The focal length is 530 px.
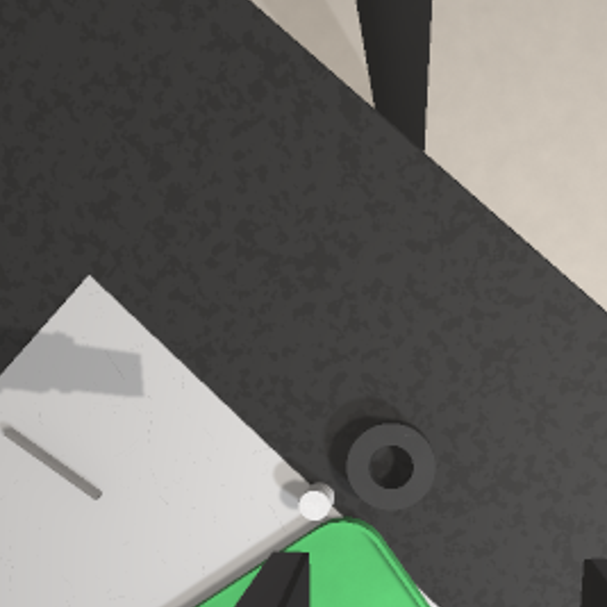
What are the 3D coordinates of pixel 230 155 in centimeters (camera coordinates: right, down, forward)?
(-4.5, -9.7, 41.2)

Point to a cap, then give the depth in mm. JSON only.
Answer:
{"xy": [317, 501], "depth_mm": 358}

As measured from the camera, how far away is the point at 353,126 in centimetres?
39.5

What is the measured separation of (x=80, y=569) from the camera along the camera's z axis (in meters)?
0.414

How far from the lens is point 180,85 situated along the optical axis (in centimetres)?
42.2

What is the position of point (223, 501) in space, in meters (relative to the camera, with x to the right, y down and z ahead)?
(-0.058, 0.150, 0.395)

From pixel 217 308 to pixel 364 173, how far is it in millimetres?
142

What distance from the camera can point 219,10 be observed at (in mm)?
419

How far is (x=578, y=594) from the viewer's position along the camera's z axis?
334 mm

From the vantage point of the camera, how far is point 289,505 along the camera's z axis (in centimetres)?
38.4

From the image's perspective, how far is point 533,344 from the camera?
357mm

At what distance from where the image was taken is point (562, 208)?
1239 millimetres
